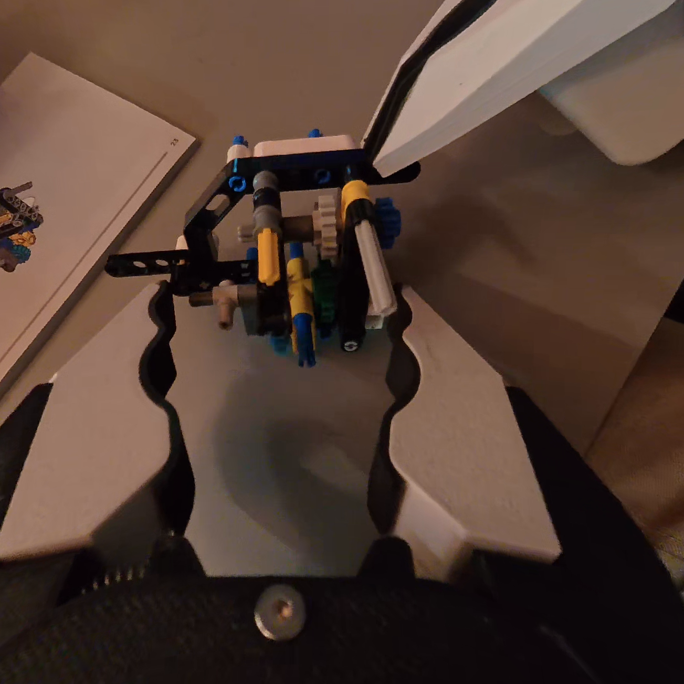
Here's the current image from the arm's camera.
Input: Nearer to camera: the surface at <162, 370>, or the surface at <500, 318>?
Output: The surface at <162, 370> is the nearer one.
Input: Distance of the surface at <38, 182> relative to the open instruction booklet located at <2, 255>?
Output: Best guess: 4 cm.
Input: Measure the surface at <162, 370> to the surface at <77, 446>, straight line.
Output: Just about 3 cm.
Input: What is the Euclidean distance between the surface at <679, 601> and the surface at <500, 318>?
Output: Somewhere around 10 cm.
Input: Where along the depth axis is the open instruction booklet located at <2, 255>, counting from the camera?
Output: That's 17 cm.
Input: how far away is the surface at <38, 182> from the camera in this shot
Output: The camera is 18 cm from the surface at <38, 182>.
